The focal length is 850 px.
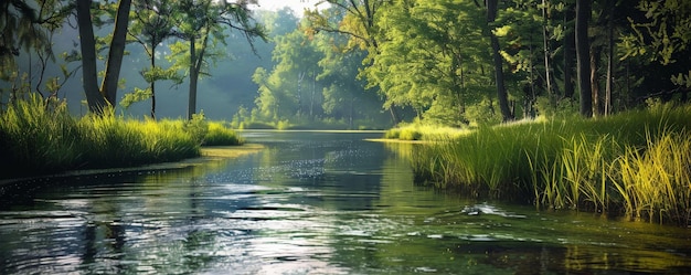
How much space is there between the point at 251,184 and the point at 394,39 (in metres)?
32.7

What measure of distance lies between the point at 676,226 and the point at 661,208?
525 mm

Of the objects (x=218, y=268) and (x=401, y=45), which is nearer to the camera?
(x=218, y=268)

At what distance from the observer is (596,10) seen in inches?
1261

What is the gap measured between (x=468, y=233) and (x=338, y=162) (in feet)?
51.8

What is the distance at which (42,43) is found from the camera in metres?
24.8

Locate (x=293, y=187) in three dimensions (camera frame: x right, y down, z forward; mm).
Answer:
(-998, 945, 16203)

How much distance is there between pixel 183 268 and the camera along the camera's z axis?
7.12 metres

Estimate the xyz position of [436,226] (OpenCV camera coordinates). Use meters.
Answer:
(1.07, 1.05, 9.98)

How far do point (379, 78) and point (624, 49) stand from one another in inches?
1444

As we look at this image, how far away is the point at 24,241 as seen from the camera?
8711 mm

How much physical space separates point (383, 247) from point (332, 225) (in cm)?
183

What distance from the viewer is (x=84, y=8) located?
1008 inches

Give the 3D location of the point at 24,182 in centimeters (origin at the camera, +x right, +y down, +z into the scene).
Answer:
(-610, 86, 1620)

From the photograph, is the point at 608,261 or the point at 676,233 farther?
the point at 676,233

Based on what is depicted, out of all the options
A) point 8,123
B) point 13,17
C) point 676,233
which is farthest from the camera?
point 13,17

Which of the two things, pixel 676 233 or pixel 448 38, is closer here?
pixel 676 233

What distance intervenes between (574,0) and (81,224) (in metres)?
25.4

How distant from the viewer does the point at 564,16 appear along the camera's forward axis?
33.5 metres

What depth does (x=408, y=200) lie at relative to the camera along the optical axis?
13375 mm

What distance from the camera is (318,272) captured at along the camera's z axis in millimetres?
6938

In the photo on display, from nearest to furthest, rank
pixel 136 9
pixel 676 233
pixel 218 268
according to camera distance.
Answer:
pixel 218 268 → pixel 676 233 → pixel 136 9

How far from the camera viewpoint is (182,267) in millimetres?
7176
